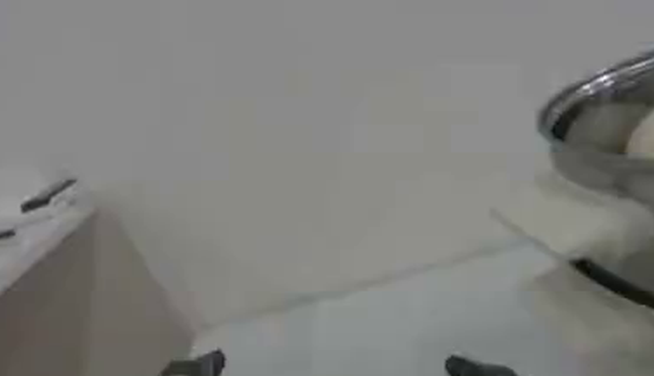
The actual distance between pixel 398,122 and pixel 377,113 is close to 2.5 centimeters.
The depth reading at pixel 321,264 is 68.2 centimeters.
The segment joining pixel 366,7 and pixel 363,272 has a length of 29.7 centimeters.
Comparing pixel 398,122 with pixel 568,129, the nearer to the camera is pixel 568,129.
